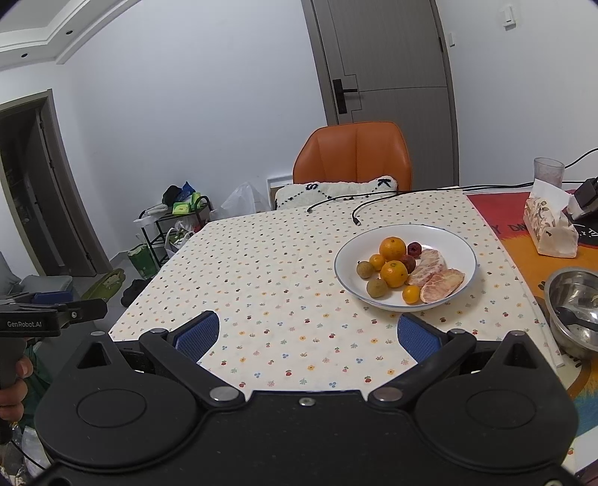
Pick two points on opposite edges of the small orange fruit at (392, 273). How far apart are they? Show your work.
True size ≈ 3.4 cm
Endpoints: (385, 281), (403, 264)
Size in pixels = √((403 − 385)² + (281 − 264)²) = 25 px
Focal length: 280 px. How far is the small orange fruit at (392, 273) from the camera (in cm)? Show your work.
Depth = focal length × true size / size in pixels = 280 × 3.4 / 25 = 38.1 cm
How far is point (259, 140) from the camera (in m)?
1.855
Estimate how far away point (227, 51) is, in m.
1.532
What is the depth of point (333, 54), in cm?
148.0
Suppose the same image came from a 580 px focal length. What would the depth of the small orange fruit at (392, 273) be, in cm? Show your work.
Depth = focal length × true size / size in pixels = 580 × 3.4 / 25 = 78.9 cm
